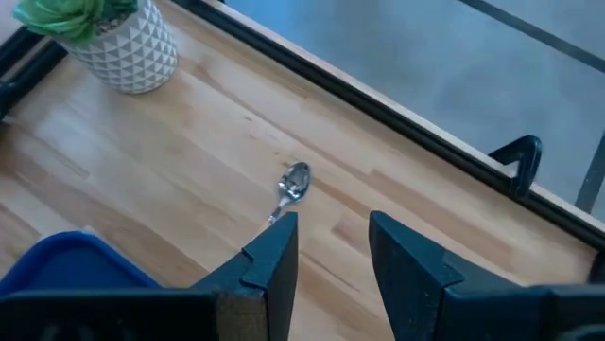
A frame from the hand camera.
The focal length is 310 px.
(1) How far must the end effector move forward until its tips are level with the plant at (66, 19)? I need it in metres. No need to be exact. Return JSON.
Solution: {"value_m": 0.28}
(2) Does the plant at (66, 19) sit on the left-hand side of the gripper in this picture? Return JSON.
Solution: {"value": true}
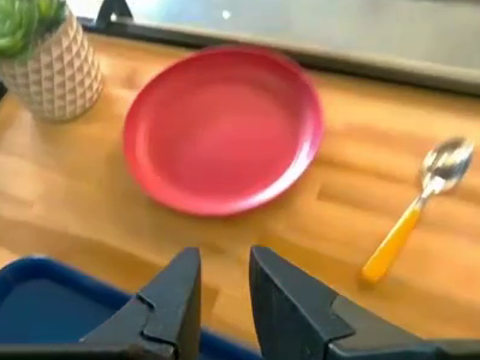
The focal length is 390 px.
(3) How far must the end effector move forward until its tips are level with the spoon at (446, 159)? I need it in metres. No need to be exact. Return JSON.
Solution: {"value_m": 0.32}
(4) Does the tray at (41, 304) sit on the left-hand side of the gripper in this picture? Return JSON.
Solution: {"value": true}
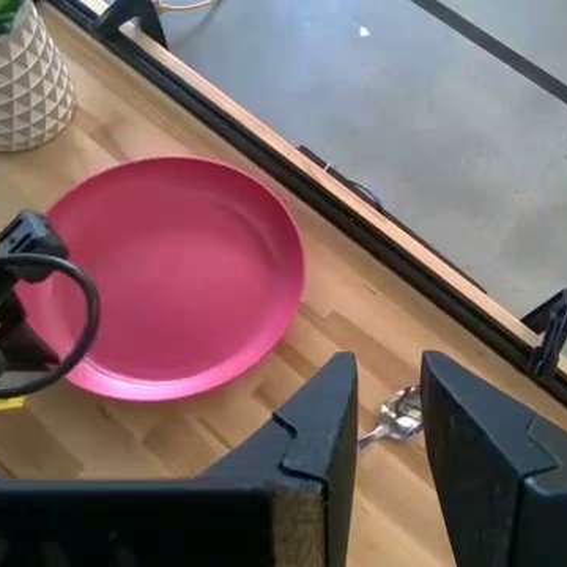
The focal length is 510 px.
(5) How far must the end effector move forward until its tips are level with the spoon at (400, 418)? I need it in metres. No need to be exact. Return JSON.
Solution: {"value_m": 0.29}
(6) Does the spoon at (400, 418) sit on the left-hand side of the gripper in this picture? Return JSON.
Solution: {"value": false}
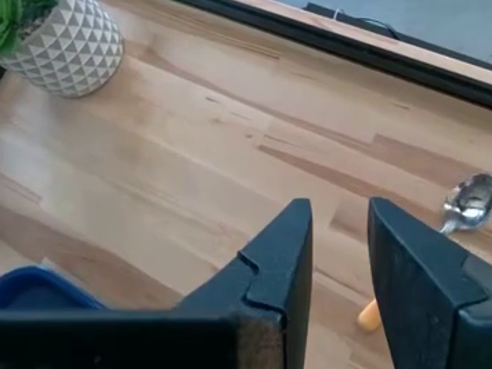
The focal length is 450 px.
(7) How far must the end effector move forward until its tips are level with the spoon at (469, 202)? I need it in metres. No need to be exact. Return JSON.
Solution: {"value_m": 0.30}
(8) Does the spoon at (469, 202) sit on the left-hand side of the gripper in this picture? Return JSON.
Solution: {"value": false}
